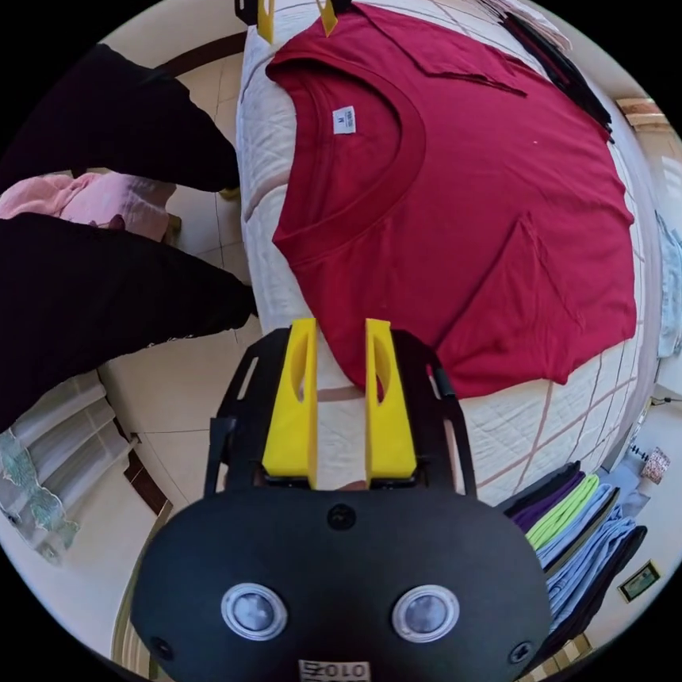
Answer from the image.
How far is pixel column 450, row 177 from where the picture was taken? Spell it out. Fifteen centimetres
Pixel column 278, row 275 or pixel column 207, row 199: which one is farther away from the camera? Pixel column 207, row 199
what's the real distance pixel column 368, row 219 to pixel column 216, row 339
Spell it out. Ninety-one centimetres
